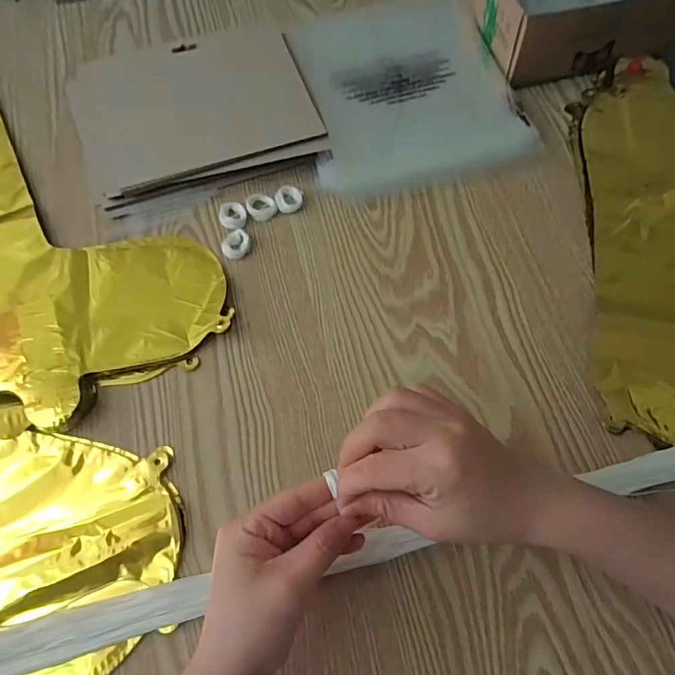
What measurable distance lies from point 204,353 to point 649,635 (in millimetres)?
379

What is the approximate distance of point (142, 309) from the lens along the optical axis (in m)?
0.413

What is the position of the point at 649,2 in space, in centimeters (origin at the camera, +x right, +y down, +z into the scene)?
(29.8, -31.7, 46.2)

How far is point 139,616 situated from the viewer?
0.998 feet

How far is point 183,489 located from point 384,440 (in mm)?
183

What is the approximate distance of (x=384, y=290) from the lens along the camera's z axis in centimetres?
41.2

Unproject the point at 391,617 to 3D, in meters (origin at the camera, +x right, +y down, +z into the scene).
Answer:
(0.036, 0.189, 0.300)

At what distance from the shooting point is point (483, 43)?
1.727 ft

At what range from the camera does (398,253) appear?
0.427 metres

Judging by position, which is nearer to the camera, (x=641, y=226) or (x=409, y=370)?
(x=409, y=370)

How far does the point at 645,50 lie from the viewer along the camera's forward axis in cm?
48.7

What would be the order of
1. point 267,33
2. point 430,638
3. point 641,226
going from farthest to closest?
point 267,33, point 641,226, point 430,638

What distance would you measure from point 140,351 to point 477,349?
274 millimetres

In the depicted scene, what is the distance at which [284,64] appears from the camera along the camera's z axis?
0.508 meters

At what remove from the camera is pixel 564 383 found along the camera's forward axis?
0.366m

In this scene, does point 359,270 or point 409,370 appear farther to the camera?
point 359,270

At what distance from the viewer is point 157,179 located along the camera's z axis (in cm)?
46.4

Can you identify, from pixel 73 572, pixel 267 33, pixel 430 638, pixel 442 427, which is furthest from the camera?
pixel 267 33

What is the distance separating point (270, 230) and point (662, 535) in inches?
14.99

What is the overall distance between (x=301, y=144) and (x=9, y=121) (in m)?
0.294

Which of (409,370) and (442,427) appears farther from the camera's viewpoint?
(409,370)

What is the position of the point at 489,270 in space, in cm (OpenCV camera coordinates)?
(13.5, -5.8, 41.6)

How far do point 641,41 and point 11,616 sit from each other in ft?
2.379
